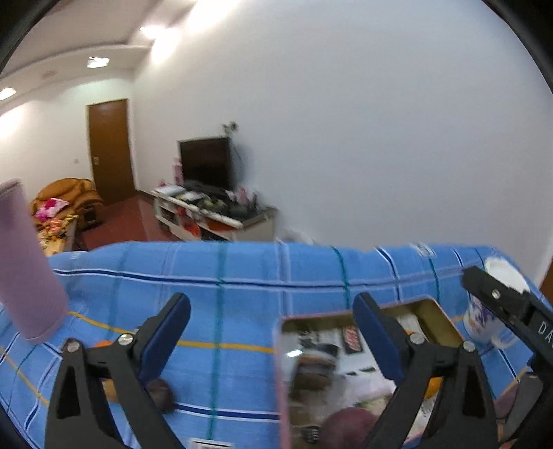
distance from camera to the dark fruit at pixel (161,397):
0.14 meters
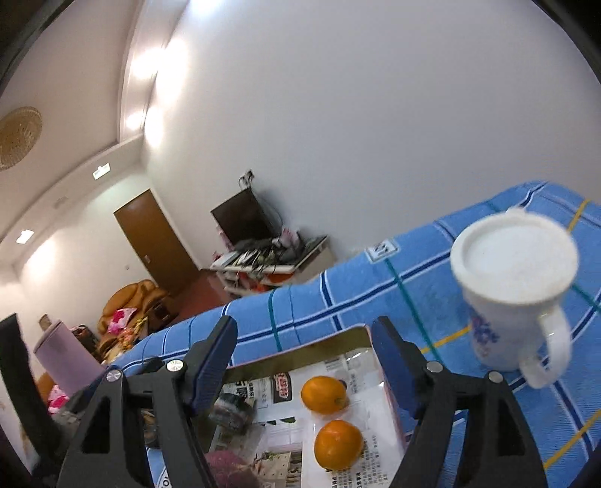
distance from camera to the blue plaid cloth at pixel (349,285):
0.25 meters
